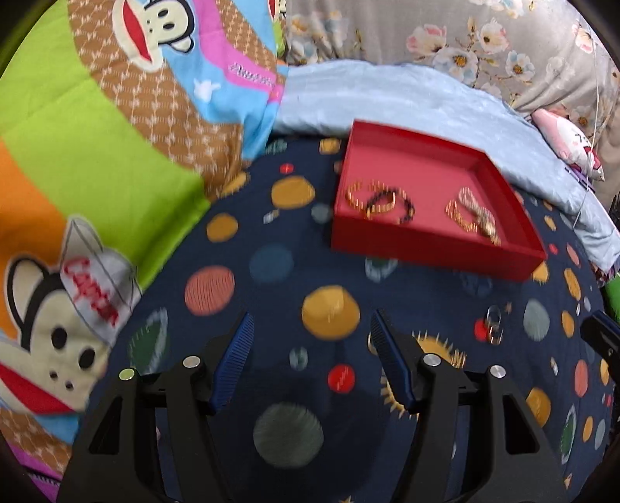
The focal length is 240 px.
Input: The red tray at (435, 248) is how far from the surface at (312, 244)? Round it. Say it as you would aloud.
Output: twelve centimetres
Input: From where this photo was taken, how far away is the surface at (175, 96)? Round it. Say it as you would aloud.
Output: twenty-five centimetres
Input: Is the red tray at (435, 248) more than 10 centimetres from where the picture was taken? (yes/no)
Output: yes
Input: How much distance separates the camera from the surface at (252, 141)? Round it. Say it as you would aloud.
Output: thirty-six centimetres
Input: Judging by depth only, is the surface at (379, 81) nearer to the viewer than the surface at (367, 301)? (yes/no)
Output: no
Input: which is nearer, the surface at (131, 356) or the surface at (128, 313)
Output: the surface at (131, 356)
